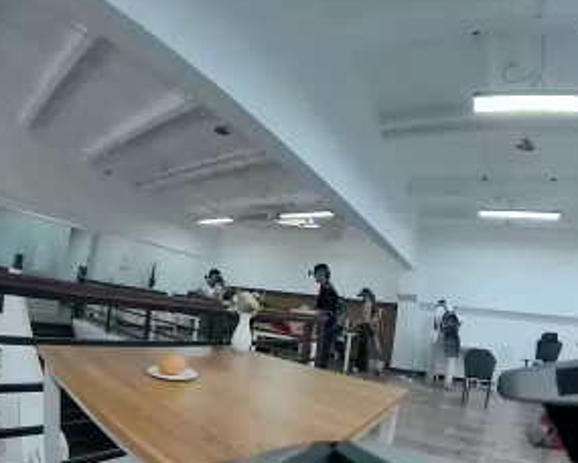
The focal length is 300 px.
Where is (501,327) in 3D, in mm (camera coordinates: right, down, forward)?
(3819, 1636, 4541)

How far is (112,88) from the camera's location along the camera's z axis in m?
4.167

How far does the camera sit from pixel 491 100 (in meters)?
2.097

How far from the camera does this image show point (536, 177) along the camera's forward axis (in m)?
3.858

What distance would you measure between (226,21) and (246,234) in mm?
5532

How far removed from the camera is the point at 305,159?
7.954 ft

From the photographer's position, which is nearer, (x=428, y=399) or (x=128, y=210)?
(x=428, y=399)

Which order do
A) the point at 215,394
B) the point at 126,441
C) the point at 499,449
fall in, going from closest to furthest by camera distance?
the point at 126,441
the point at 215,394
the point at 499,449

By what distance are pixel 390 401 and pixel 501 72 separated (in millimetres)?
3358

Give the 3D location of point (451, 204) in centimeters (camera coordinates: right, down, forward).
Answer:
(291.1, -56.7, 513.7)

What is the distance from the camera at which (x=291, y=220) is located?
6.209 metres

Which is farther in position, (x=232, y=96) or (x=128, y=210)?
(x=128, y=210)

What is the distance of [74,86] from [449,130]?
5.328 metres

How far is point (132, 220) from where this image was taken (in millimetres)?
6668

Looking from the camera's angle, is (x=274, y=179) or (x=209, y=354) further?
(x=274, y=179)

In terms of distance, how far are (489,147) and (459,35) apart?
1.787m

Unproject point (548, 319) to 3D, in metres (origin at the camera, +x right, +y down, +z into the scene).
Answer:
(4.591, 1.421, 4.169)

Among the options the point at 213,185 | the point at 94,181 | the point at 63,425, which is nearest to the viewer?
the point at 63,425

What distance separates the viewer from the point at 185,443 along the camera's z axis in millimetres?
453

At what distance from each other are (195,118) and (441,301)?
5.145m

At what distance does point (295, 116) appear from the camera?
2.329m

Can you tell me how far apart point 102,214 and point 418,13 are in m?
6.526

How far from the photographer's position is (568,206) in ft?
13.969
